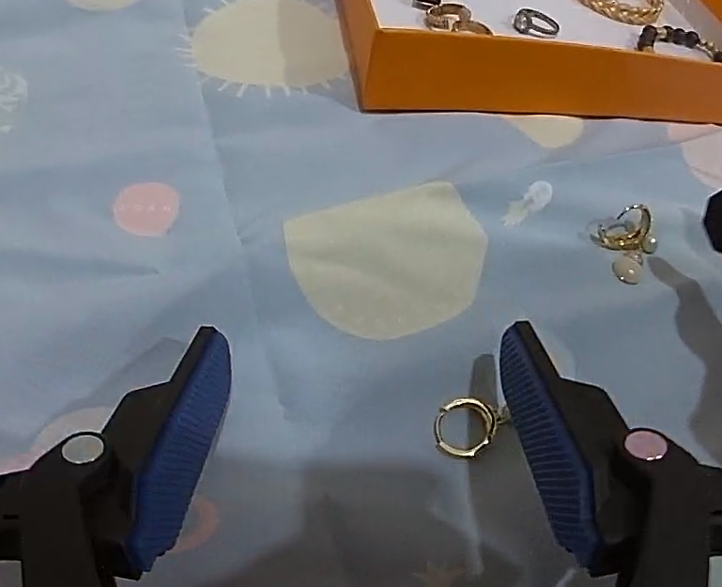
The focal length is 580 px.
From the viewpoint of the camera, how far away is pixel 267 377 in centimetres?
13.3

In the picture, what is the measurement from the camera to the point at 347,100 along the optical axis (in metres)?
0.184

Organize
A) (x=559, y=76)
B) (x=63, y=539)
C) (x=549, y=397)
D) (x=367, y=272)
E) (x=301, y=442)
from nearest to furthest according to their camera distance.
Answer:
(x=63, y=539)
(x=549, y=397)
(x=301, y=442)
(x=367, y=272)
(x=559, y=76)

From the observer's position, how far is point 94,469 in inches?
2.95

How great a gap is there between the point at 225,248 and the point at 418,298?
0.169 feet

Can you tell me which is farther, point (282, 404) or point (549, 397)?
point (282, 404)

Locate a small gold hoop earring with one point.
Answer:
(463, 425)

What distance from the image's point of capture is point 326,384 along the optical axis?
0.441 ft

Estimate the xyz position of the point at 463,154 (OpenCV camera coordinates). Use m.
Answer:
(0.033, -0.044, 0.178)

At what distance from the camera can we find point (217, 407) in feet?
0.373

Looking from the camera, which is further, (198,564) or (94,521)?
(198,564)

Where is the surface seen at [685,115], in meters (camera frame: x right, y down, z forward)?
(0.135, -0.068, 0.203)

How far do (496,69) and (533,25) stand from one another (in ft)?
0.243

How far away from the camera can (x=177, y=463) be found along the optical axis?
8.9 centimetres

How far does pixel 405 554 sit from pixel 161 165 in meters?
0.124

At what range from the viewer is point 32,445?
114 mm

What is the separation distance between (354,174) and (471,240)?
0.131ft

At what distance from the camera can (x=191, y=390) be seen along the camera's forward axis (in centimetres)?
9.9
